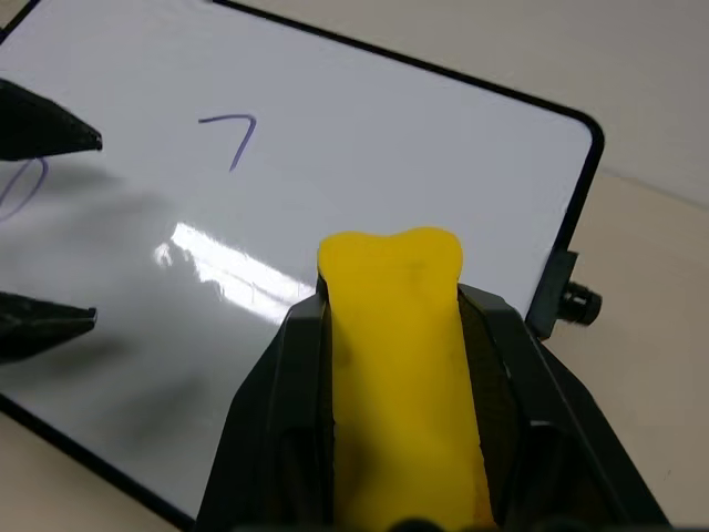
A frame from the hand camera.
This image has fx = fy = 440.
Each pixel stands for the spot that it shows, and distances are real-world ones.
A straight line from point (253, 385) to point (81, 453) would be 90 mm long.
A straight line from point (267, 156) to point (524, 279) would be 101 mm long.
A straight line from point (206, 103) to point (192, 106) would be 6 mm long.
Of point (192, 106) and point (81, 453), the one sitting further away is point (192, 106).
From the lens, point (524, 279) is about 134 mm away.
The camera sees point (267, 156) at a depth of 166 mm.
